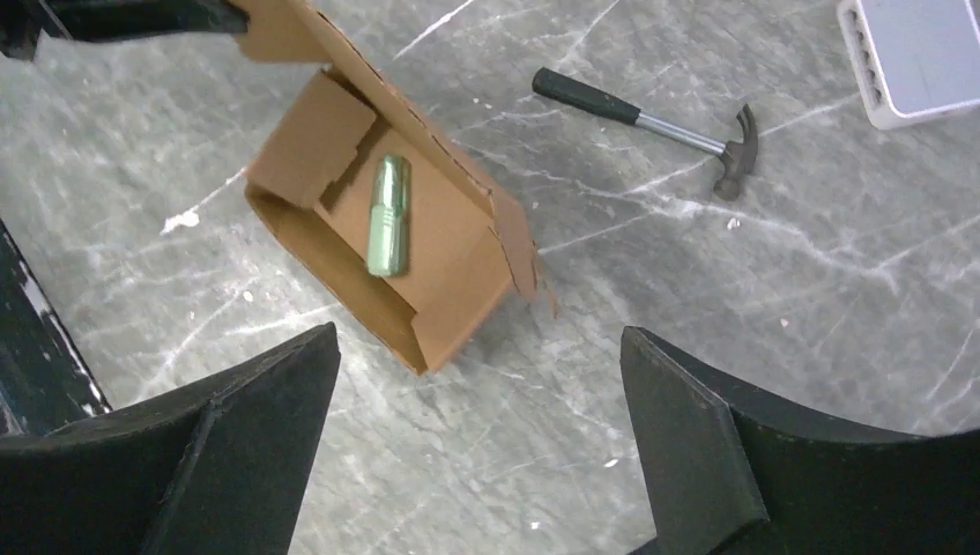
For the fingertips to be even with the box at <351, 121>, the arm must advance 21.7 cm.
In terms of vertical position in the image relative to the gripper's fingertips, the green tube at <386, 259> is further up.
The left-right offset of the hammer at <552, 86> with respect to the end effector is 4.4 cm right.
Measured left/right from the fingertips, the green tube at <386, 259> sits 7.4 cm left.
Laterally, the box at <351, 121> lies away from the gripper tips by 9.6 cm left.
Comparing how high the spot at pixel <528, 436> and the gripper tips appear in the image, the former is lower.
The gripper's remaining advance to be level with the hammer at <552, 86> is 25.8 cm.
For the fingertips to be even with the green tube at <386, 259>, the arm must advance 15.3 cm.
